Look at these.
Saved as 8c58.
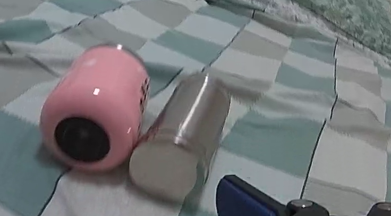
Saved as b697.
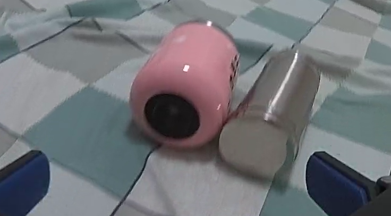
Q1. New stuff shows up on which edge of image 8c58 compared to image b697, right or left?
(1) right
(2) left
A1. 1

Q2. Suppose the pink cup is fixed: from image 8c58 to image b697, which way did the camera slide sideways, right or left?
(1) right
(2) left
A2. 2

